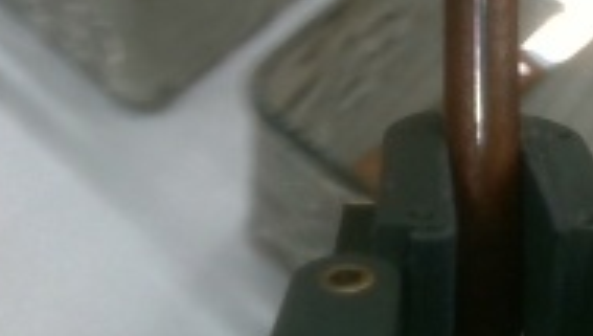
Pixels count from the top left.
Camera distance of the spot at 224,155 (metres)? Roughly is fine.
0.22
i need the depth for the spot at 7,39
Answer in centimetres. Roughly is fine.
23
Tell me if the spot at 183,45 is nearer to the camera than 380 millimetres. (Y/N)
Y.
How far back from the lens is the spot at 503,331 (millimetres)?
85
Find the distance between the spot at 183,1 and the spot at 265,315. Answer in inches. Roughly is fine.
4
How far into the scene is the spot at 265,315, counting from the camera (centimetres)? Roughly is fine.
20
